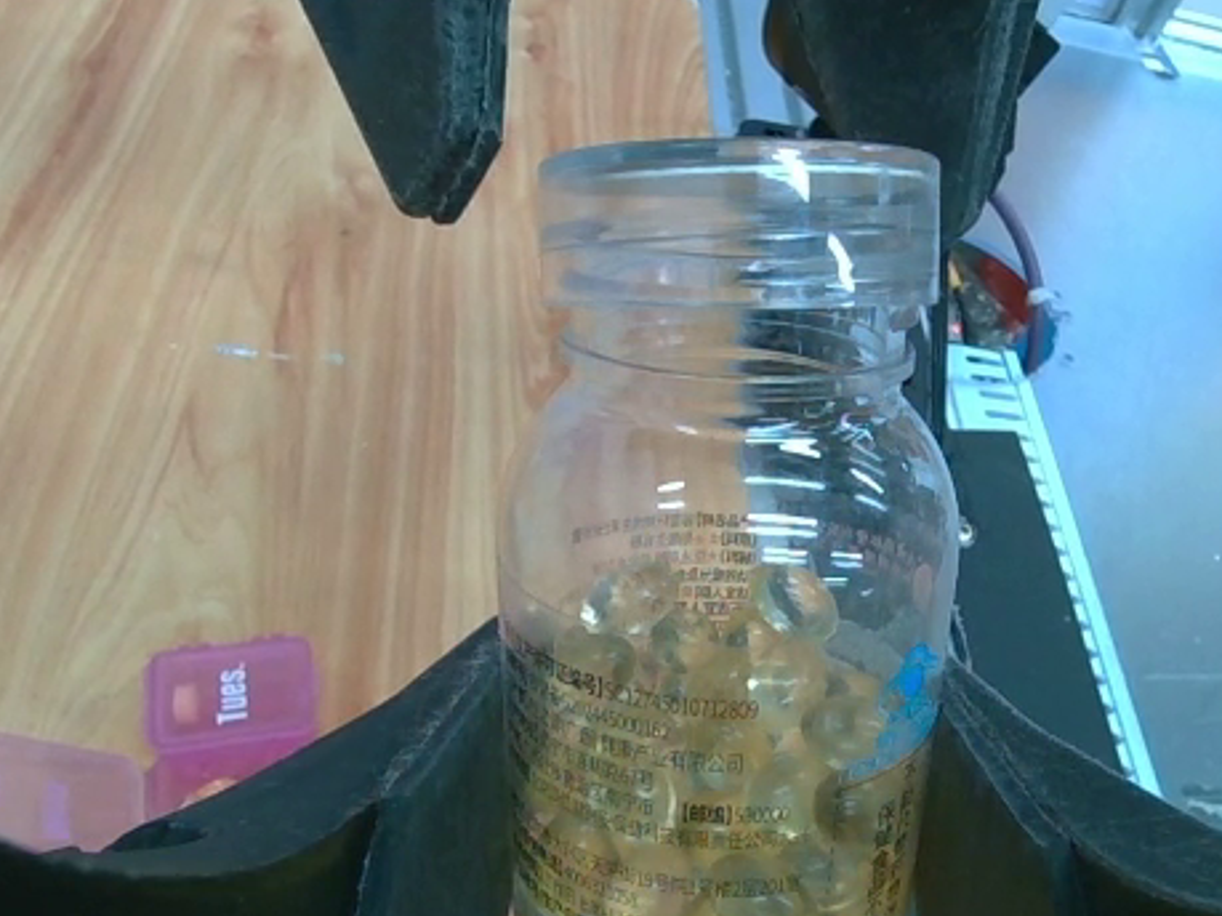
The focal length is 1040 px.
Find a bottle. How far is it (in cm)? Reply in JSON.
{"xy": [728, 525], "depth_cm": 9.5}
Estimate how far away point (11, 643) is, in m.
0.276
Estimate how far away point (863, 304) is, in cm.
9.2
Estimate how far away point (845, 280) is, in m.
0.090
